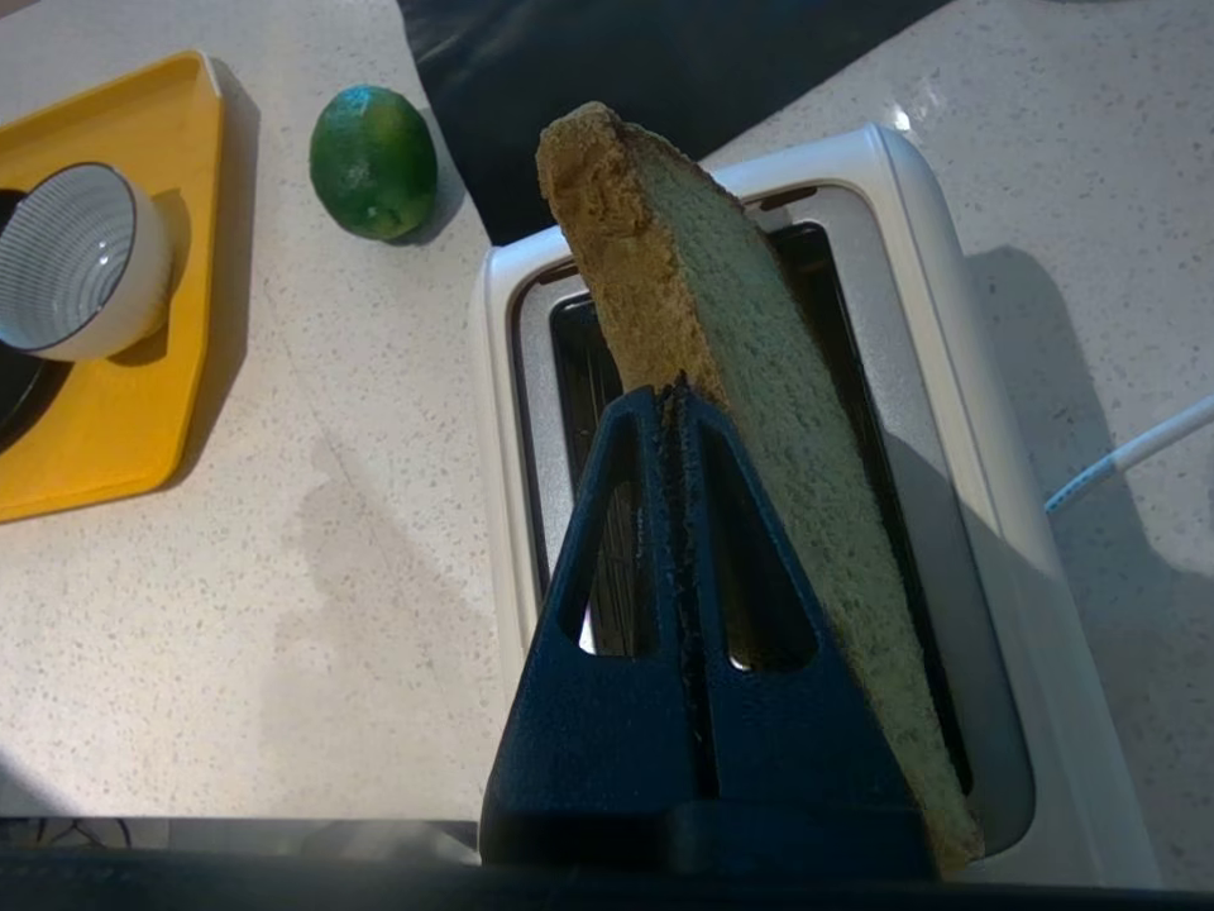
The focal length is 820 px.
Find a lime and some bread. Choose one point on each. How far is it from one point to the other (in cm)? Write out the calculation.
Lime: at (369, 137), depth ≈ 41.0 cm
Bread: at (701, 320), depth ≈ 12.4 cm
Gap in the image plane ≈ 18.7 cm
Depth gap = 41.0 − 12.4 = 28.6 cm
Total distance = √(gap in the image plane² + depth gap²) = √(18.7² + 28.6²) = 34.2 cm
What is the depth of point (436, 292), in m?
0.44
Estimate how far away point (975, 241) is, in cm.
34.5
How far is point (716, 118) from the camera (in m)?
0.40
